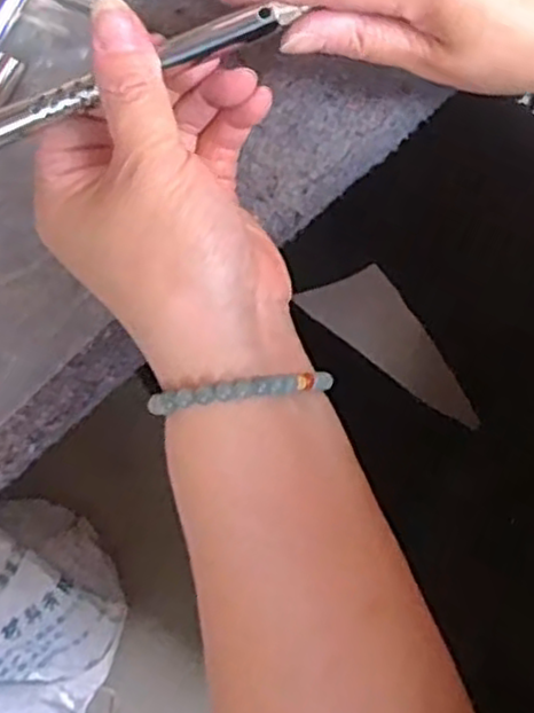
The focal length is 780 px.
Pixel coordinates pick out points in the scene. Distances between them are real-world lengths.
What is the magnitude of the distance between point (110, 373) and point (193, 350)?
0.251 ft

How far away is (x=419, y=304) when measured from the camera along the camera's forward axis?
56.2 cm

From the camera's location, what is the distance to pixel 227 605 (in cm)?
26.5

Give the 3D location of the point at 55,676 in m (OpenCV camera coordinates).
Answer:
(-0.189, 0.282, 0.862)

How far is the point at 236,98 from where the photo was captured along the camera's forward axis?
26.1cm

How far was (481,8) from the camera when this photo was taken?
233 mm

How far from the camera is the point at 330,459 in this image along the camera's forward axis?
267mm

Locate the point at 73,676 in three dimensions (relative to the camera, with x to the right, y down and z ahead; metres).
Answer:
(-0.175, 0.287, 0.873)

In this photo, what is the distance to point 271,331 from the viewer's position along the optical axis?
0.839 feet

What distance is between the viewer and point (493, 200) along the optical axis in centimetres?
52.4

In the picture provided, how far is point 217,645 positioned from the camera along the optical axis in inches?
10.60

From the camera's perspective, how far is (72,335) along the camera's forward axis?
12.12 inches

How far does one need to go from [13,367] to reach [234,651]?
0.122 meters

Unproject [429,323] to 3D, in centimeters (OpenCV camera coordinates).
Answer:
(11.7, -2.5, 56.0)
